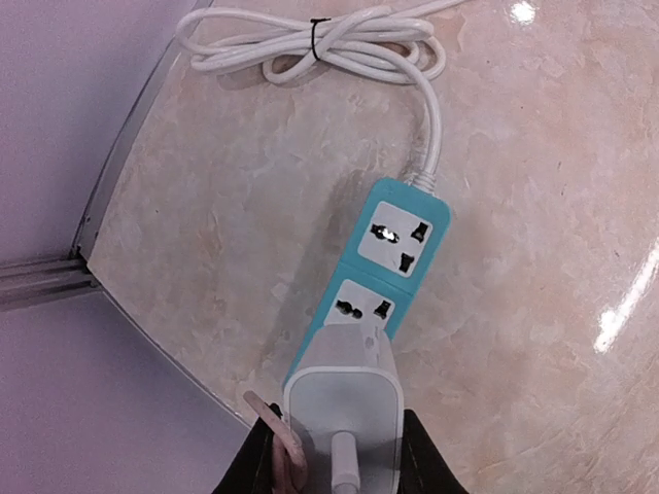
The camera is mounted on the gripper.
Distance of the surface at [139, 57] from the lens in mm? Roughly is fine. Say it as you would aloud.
two hundred seventy-eight millimetres
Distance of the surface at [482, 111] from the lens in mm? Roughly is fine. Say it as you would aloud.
two hundred ten millimetres
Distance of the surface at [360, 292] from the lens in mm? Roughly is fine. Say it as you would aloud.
two hundred eleven millimetres
